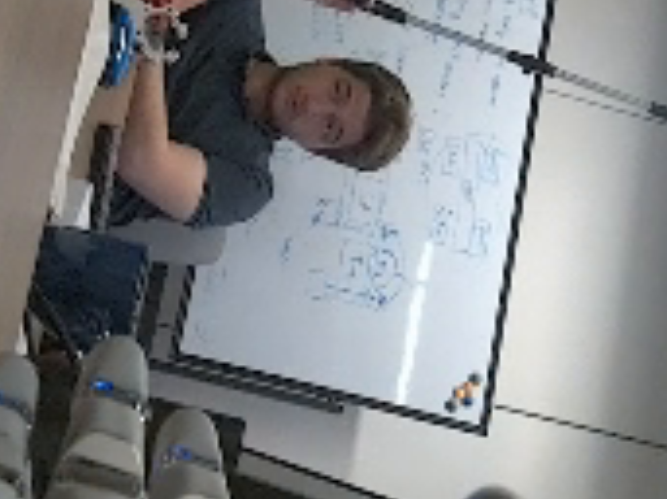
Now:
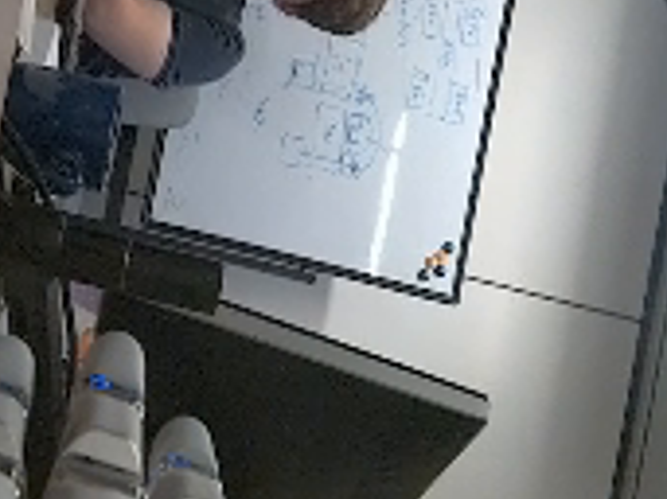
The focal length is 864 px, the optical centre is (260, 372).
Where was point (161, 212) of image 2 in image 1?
[191, 345]
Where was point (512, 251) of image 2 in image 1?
[541, 380]
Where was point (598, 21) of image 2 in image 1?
[616, 159]
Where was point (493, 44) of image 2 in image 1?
[513, 181]
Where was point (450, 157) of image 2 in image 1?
[474, 289]
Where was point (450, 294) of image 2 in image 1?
[477, 423]
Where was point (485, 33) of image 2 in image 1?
[505, 170]
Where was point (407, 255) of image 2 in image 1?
[435, 384]
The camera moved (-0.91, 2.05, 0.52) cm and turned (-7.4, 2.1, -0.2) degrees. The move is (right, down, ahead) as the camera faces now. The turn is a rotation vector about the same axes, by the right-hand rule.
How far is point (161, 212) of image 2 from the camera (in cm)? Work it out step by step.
Match in image 1: (191, 345)
Lens distortion: small, but non-square pixels can throw off triangulation
Depth by eye ≈ 197.9 cm
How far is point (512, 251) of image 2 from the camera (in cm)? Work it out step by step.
Match in image 1: (541, 380)
Lens distortion: small, but non-square pixels can throw off triangulation
Depth by eye ≈ 239.1 cm
